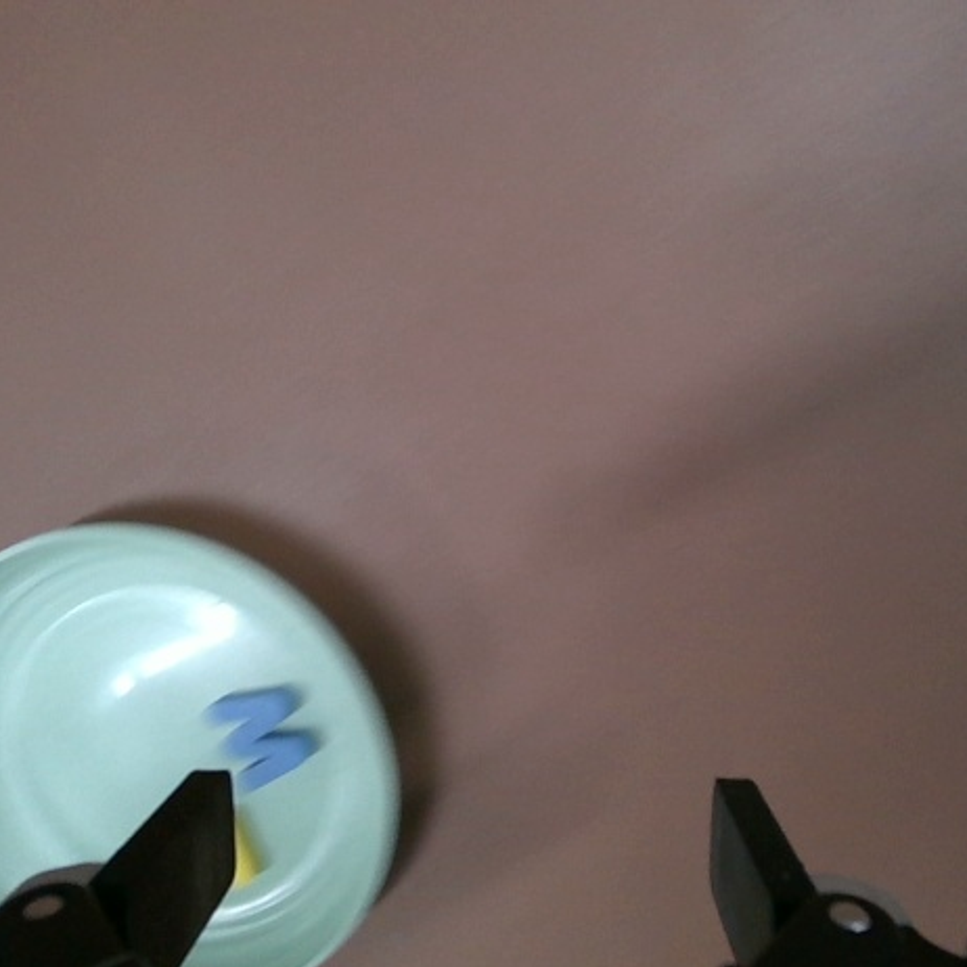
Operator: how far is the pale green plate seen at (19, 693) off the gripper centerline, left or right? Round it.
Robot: Left 8 in
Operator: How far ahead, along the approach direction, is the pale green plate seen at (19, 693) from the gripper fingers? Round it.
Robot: 6 in
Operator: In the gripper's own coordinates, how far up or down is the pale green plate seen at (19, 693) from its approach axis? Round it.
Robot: Down 1 in
